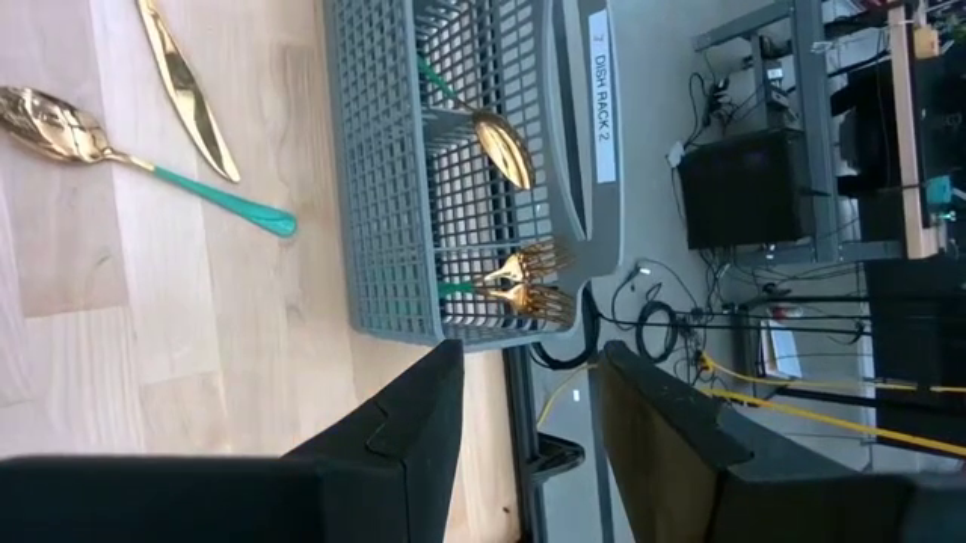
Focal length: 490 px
Wedging a spacer between the small white tag at (x=598, y=24) and the green handle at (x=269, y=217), should it be placed just right or left of the small white tag at (x=598, y=24) in the image?
left
If the arm was aimed at the green handle but stopped at the small white tag at (x=598, y=24), on which side of its target did it miss, right or left?
right
